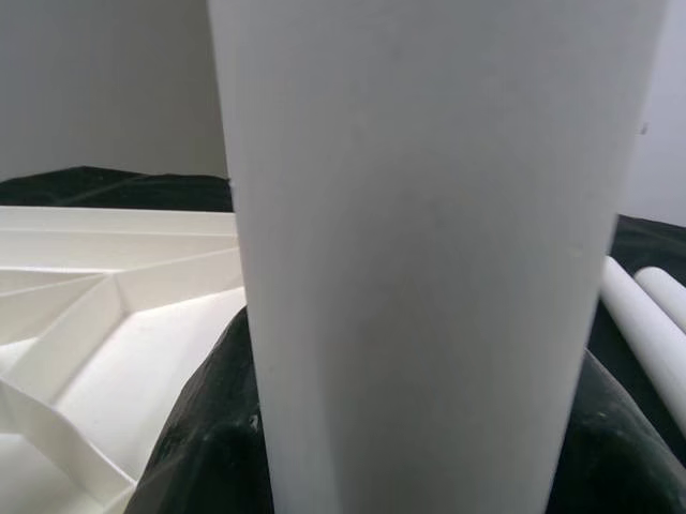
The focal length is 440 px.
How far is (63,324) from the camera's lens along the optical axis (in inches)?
9.66

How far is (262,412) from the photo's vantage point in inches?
2.36

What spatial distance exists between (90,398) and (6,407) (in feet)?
0.104

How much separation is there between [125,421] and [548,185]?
20.7 cm

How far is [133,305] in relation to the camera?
285mm

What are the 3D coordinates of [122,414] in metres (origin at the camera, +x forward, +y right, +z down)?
(0.198, -0.102, 0.075)

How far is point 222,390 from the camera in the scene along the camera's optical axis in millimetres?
62

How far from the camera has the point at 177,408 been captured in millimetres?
65

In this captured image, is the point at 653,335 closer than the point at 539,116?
No

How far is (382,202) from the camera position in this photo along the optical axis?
1.82 inches

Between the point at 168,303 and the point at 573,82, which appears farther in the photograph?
the point at 168,303

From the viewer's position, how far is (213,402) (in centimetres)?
6.1

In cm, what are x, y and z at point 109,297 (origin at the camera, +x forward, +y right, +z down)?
(27.7, -15.0, 3.0)

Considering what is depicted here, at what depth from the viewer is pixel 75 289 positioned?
0.876ft

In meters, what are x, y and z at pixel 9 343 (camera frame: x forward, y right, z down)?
(0.246, -0.191, 0.053)

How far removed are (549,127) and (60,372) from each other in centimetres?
25.5

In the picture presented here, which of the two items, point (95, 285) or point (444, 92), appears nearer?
point (444, 92)

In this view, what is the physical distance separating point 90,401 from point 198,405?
18.3cm

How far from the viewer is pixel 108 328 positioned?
10.44 inches

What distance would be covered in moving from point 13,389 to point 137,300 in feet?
0.340

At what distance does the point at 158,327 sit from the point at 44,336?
0.195 feet
